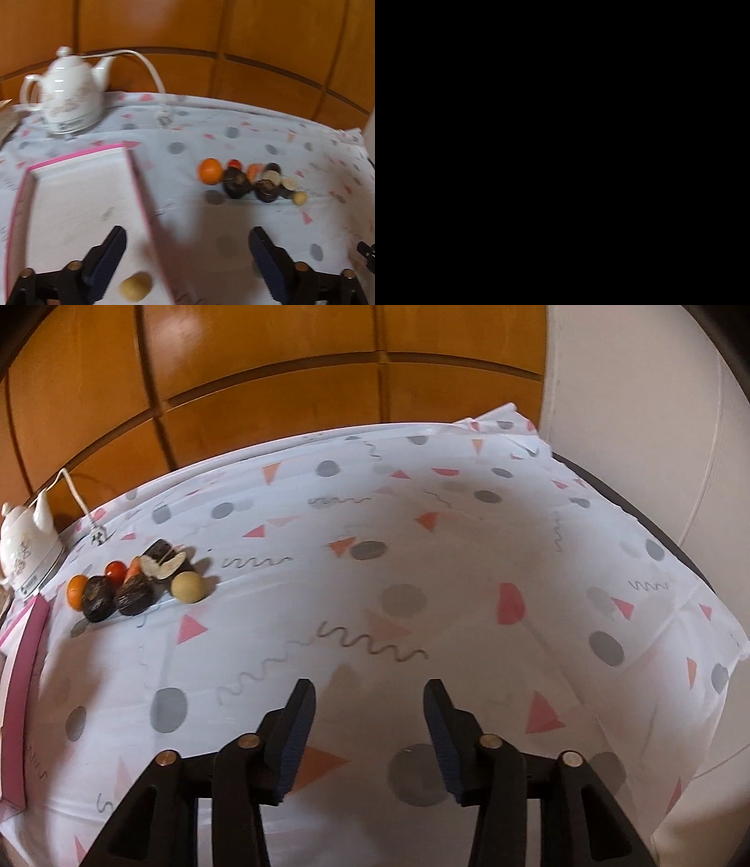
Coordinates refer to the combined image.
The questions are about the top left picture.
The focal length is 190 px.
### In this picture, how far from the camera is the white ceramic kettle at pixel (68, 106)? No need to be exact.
305 mm.

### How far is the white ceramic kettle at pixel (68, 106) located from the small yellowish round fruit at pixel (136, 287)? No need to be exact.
Looks like 336 mm.

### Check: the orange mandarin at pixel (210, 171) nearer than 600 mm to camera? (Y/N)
Y

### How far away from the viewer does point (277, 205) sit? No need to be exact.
259 mm from the camera.

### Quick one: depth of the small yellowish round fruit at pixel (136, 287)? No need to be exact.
That's 128 mm.

